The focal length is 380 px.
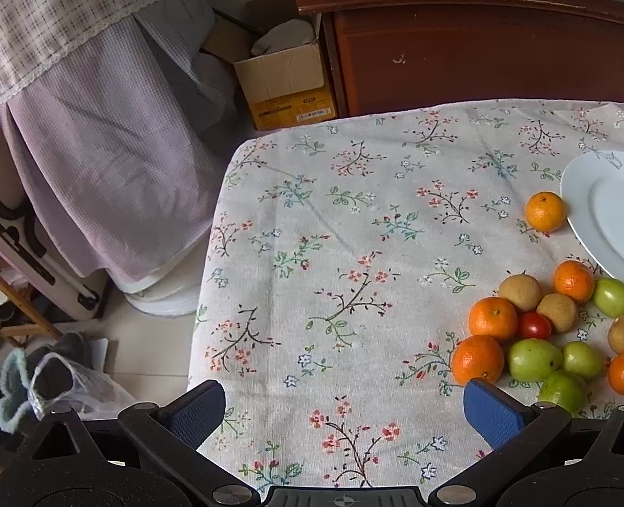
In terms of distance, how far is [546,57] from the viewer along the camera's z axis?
1.117 feet

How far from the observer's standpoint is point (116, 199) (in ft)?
1.718

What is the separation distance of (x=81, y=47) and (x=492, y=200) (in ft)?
1.668

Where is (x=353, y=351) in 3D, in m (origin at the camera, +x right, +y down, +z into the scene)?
(0.027, 0.064, 0.244)

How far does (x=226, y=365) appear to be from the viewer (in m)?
0.250

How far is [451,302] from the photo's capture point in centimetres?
25.3

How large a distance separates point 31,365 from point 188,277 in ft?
1.092

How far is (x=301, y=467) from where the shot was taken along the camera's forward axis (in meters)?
0.198

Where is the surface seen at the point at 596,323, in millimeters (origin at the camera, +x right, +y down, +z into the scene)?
(199, 45, 211)

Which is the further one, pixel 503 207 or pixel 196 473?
pixel 503 207

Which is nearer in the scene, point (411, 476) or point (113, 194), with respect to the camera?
point (411, 476)

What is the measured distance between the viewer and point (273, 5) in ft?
2.195

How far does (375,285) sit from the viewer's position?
27.5 cm

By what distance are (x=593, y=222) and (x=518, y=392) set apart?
6.70 inches

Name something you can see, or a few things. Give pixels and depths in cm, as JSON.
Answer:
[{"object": "table", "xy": [324, 255], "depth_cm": 30.2}]

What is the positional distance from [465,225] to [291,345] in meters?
0.169

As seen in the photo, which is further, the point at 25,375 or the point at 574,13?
the point at 25,375

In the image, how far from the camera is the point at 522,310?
22.2 centimetres
